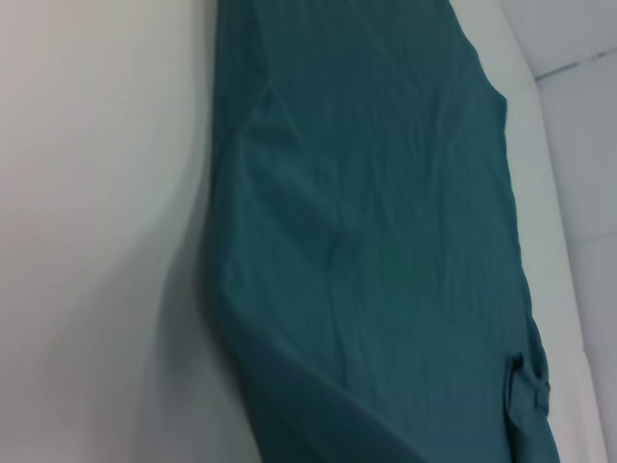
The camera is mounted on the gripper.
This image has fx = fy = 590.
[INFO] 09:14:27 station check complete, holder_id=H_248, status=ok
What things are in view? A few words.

Teal cloth, pale surface, light floor

What's the range from the camera to the shirt at column 387, row 240? [centimeters] Just the number.

37.9

Estimate the camera's range to pixel column 568, row 149. [centimeters] Just the number.

111.6

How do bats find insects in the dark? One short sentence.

Many bats find insects by listening for echoes of their calls.

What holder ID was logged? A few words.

Holder ID H_248

Estimate the depth separation of pixel column 359, row 122 relative to pixel column 231, row 337. [centimeters] Just the number.

16.6

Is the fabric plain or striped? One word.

Plain

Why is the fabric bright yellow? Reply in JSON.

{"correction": "The fabric is not yellow; it is dark teal."}

